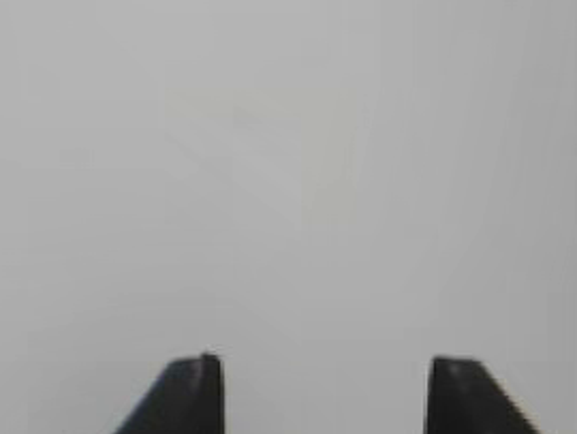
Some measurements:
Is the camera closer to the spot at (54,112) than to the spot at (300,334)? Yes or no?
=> No.
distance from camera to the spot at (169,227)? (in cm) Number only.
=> 42.3
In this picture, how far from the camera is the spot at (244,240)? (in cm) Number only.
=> 42.0
